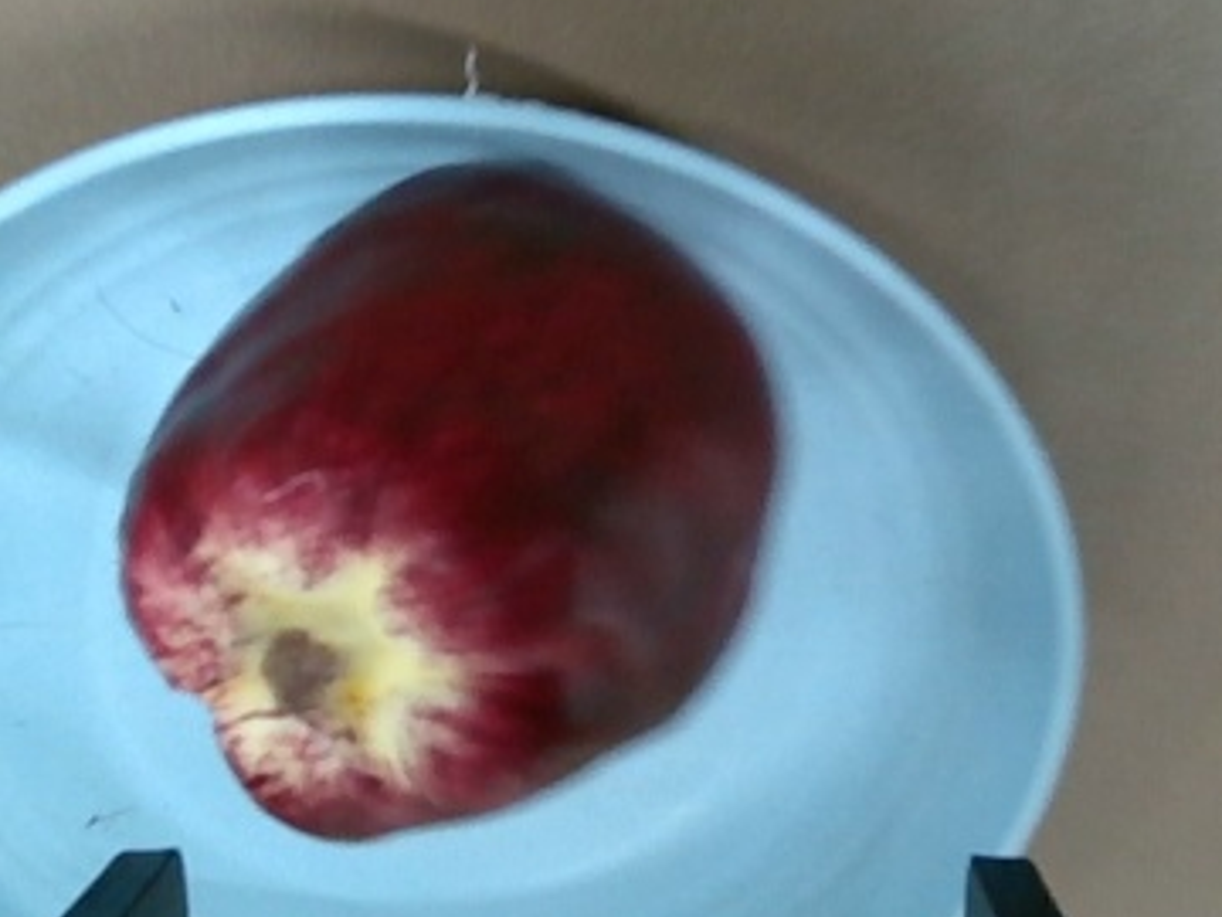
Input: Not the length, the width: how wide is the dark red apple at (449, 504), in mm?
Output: About 79 millimeters across.
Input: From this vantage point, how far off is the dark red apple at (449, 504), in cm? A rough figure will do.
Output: Somewhere near 13 centimeters.
